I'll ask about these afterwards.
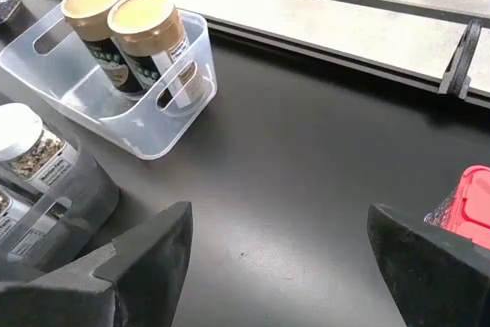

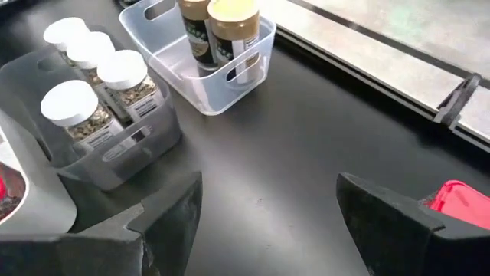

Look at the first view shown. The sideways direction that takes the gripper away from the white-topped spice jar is right.
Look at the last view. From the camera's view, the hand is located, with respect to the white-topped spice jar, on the right.
